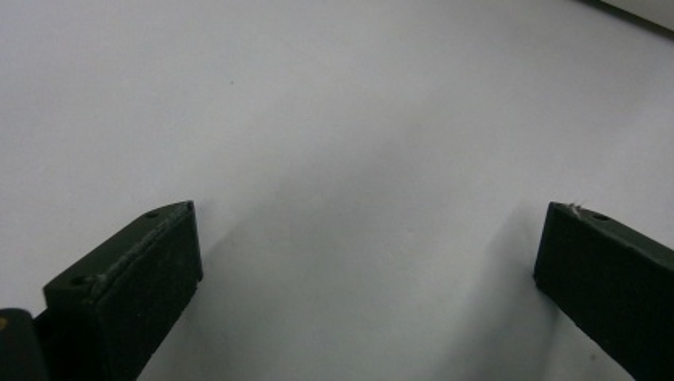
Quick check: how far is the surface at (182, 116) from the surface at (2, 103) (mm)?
approximately 56 mm

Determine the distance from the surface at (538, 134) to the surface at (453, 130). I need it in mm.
approximately 29 mm

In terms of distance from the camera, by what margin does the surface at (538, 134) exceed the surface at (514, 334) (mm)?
approximately 26 mm

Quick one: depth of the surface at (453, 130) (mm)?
approximately 120 mm

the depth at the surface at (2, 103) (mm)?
approximately 114 mm

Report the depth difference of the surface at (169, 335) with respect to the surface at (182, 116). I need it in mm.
approximately -41 mm

